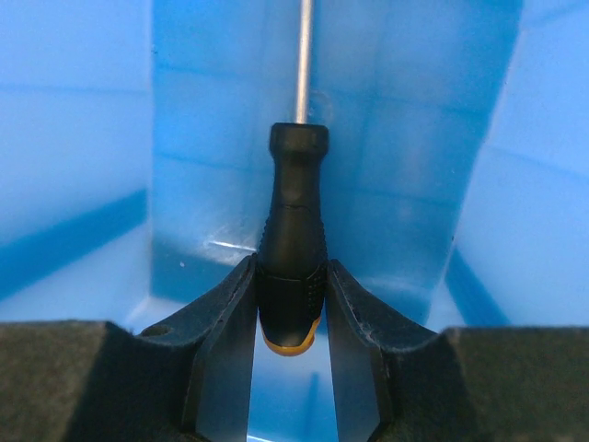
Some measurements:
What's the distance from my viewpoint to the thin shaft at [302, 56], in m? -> 0.126
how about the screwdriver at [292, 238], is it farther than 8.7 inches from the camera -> no
